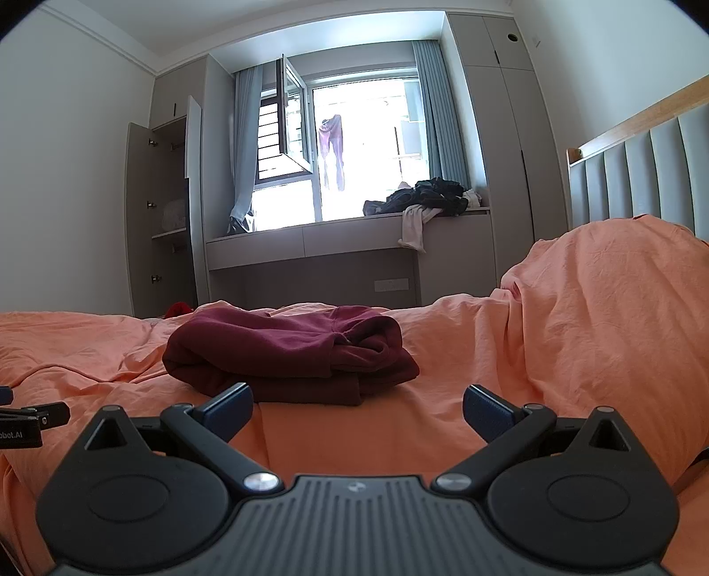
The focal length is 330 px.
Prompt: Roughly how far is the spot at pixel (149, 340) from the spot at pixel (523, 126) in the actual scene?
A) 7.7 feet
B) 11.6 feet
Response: A)

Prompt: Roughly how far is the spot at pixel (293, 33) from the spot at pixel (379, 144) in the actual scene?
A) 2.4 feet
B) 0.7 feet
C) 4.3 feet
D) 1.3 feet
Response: C)

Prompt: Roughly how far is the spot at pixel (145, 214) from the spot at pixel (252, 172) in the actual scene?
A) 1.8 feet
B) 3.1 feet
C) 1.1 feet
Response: B)

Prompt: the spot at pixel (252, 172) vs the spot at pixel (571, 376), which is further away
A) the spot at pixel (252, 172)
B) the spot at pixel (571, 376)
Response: A)

